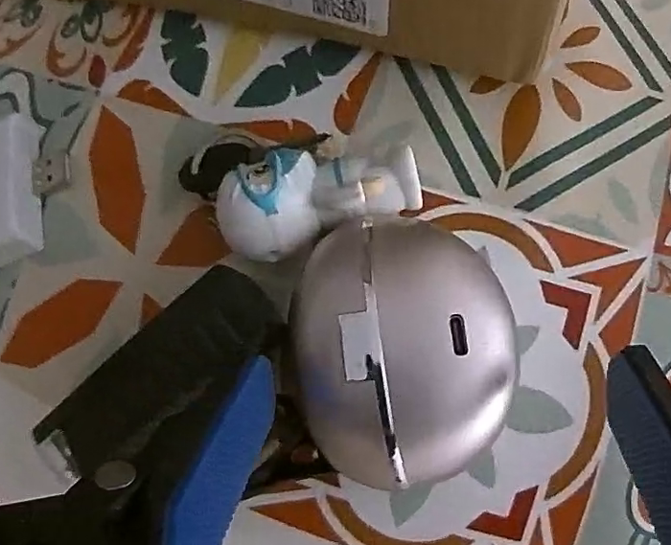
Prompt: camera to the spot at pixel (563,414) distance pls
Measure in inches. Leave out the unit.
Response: 5.5

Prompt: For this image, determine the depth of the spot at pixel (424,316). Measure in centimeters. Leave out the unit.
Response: 12.3

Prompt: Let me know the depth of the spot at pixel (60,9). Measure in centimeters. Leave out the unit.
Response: 20.5

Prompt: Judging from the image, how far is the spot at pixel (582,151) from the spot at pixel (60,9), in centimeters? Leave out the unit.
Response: 20.4

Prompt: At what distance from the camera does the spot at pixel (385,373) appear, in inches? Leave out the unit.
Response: 4.8

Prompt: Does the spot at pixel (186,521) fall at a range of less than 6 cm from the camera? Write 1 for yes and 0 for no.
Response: 0

